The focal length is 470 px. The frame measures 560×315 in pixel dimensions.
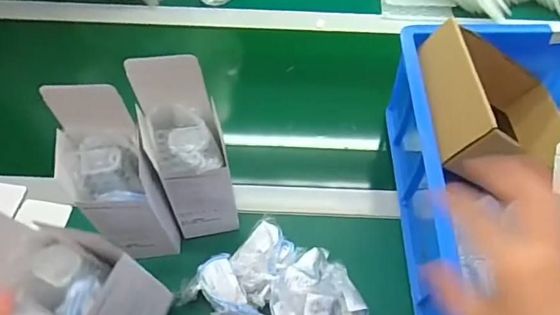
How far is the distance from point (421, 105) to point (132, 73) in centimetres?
30.0

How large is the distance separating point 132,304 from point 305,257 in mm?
204

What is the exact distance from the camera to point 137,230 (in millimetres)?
536

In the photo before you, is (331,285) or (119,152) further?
(331,285)

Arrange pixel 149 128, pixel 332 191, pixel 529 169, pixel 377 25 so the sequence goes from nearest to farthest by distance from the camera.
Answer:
pixel 529 169 → pixel 149 128 → pixel 332 191 → pixel 377 25

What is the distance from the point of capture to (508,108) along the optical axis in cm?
65.1

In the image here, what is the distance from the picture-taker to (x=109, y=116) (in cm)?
46.0

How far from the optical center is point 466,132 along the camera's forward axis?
1.537 ft

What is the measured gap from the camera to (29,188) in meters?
0.674

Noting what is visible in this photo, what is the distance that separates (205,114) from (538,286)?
351 mm

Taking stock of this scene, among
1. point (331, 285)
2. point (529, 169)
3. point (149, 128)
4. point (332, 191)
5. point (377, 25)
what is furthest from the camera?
point (377, 25)

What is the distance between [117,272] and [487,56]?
0.546m

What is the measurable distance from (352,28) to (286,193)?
1.090 ft

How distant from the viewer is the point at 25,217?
0.642 m

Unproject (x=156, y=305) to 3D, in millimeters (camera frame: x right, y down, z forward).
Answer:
(-130, 158, 507)

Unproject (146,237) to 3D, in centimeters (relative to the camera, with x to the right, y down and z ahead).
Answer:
(-15.4, 9.2, 55.3)

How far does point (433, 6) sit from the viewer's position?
80.3 cm

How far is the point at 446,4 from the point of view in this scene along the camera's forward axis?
80.5 centimetres

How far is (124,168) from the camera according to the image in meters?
0.494

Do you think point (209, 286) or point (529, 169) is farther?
point (209, 286)

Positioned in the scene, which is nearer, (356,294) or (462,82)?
(462,82)

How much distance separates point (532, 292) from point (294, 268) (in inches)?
13.18

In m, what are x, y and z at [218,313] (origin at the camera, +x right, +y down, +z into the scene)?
(-0.070, 0.180, 0.547)
